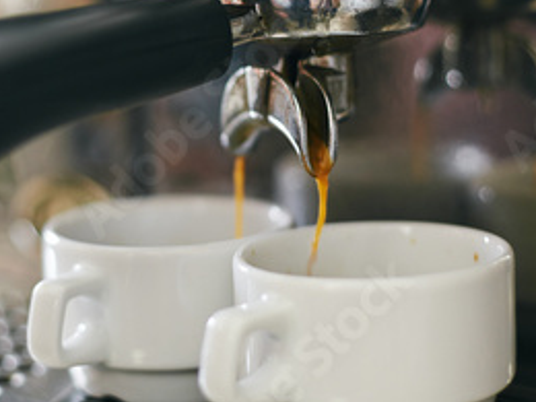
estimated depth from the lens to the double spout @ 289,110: 53.7 centimetres
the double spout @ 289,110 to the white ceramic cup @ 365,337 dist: 6.8 centimetres
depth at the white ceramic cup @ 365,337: 51.5 centimetres
